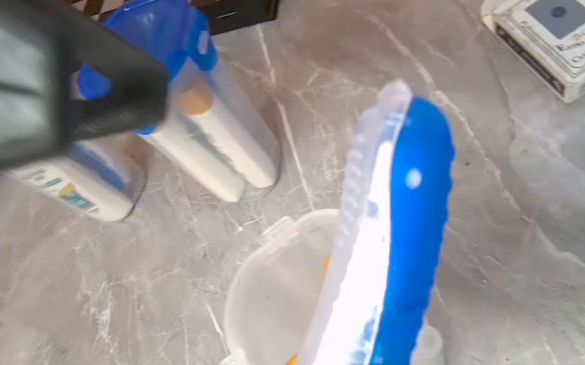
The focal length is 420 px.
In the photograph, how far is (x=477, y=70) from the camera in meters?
0.34

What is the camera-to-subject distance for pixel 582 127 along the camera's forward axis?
28.6 centimetres

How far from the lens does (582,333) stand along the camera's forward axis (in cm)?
22.8

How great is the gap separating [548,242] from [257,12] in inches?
14.12

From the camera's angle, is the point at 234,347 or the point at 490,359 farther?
the point at 490,359

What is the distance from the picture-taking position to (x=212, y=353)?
0.33 metres

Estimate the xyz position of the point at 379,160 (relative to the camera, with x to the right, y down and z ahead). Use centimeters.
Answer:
(1.7, -0.3, 7.9)

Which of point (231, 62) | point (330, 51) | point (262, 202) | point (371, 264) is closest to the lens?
point (371, 264)

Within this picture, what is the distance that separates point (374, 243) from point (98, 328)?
383 mm

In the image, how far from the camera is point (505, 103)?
1.050ft

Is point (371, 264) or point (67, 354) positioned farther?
point (67, 354)

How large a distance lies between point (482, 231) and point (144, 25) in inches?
10.19

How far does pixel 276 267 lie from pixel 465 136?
0.686ft

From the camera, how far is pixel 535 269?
0.26m

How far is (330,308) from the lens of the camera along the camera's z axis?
0.08 m

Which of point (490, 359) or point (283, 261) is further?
point (490, 359)

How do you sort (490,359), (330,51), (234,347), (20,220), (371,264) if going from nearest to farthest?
(371,264), (234,347), (490,359), (330,51), (20,220)

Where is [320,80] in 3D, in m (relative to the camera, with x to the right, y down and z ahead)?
(0.029, -0.088, 0.414)

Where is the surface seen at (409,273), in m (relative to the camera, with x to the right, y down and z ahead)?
(0.023, 0.017, 0.078)

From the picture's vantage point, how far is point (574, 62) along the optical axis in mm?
291

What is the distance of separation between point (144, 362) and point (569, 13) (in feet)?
1.39

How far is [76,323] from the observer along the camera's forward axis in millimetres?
403

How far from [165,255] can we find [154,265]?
0.01 metres
